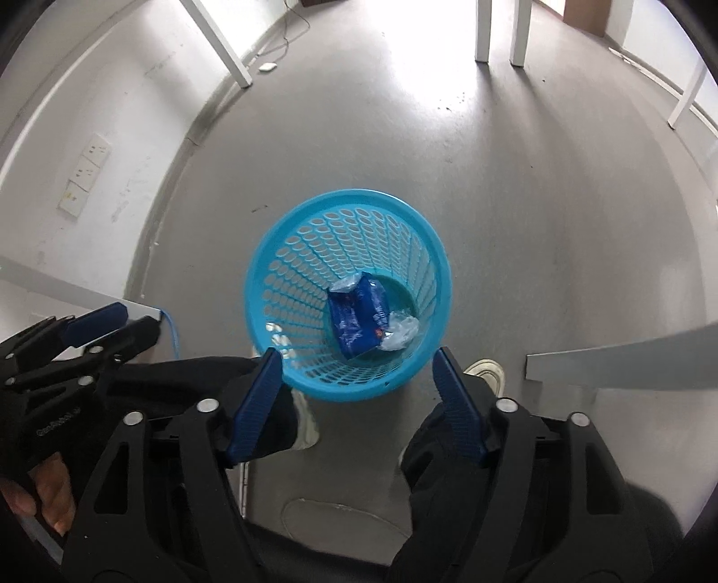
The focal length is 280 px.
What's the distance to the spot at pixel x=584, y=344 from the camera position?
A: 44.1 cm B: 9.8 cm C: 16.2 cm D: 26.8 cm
A
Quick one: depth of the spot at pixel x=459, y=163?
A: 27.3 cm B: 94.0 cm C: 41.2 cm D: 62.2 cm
D
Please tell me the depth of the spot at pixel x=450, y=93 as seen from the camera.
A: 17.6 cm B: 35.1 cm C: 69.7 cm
C
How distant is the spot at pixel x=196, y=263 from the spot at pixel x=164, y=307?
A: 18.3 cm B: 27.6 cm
A
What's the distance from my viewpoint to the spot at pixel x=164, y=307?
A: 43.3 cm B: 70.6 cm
B
